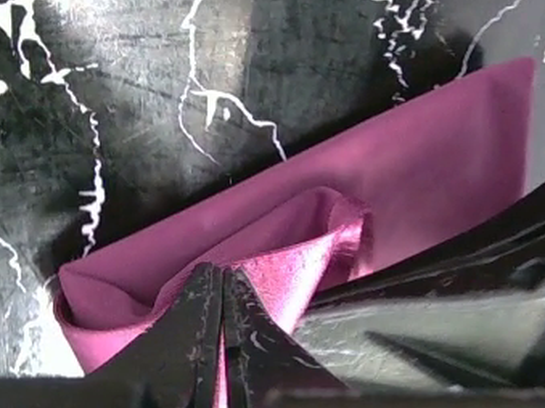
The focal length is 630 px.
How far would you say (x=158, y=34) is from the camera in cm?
13.4

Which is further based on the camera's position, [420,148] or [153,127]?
[420,148]

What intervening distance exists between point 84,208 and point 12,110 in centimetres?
3.1

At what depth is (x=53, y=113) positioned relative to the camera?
0.13 meters

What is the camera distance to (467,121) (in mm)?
184

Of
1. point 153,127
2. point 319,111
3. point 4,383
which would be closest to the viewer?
point 4,383

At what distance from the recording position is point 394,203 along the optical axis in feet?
0.60

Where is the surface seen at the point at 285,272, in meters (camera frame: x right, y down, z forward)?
(0.003, 0.017, 0.156)

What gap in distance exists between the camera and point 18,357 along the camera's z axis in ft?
0.53

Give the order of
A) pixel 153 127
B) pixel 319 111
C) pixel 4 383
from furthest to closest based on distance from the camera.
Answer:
pixel 319 111 → pixel 153 127 → pixel 4 383

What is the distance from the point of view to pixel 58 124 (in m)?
0.13

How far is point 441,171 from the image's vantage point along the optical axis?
18.6 cm

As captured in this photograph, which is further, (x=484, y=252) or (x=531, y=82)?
(x=531, y=82)

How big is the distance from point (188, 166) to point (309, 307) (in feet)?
0.16

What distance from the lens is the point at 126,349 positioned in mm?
92

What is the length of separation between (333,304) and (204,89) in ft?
0.21

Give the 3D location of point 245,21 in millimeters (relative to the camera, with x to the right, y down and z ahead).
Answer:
(-6, -42, 143)

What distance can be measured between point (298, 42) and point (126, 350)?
9.2 cm

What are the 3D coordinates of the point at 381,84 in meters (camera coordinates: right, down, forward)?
(0.030, -0.033, 0.174)

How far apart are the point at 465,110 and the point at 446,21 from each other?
2.6cm

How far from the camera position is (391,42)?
0.17 meters

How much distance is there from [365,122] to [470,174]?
0.125ft

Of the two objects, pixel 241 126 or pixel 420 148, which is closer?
pixel 241 126
